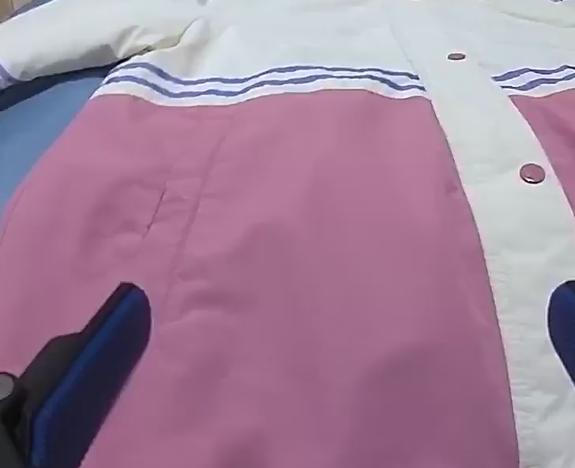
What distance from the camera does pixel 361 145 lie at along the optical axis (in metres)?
0.267

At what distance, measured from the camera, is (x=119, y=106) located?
0.303 meters

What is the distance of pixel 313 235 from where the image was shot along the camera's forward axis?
0.226m

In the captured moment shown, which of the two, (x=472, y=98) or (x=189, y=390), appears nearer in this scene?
(x=189, y=390)

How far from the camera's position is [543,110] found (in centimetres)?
29.0

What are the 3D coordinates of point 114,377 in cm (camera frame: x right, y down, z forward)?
(-3.8, 3.2, 9.8)

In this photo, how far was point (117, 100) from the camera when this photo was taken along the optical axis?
1.007 ft

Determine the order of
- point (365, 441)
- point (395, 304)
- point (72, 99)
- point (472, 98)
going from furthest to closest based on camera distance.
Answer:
point (72, 99) > point (472, 98) > point (395, 304) > point (365, 441)

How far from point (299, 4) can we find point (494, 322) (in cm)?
41.6

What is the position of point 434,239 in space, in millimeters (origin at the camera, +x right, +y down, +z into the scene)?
(69, 3, 223)

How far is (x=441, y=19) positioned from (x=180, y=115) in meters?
0.316

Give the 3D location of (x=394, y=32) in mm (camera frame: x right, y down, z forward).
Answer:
(102, -193, 432)

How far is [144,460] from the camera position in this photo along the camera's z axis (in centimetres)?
18.2

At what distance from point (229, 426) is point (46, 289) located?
11.3 centimetres

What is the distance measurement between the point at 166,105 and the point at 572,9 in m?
0.476

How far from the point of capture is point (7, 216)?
0.247 metres

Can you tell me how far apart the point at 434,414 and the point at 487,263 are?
3.19 inches

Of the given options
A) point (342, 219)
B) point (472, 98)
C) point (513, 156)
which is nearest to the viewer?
point (342, 219)

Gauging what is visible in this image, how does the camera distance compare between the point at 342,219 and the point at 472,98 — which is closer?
the point at 342,219

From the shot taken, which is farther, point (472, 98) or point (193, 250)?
point (472, 98)

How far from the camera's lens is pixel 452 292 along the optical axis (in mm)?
210

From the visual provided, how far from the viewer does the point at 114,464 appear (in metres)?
0.180

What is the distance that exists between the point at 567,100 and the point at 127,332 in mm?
323
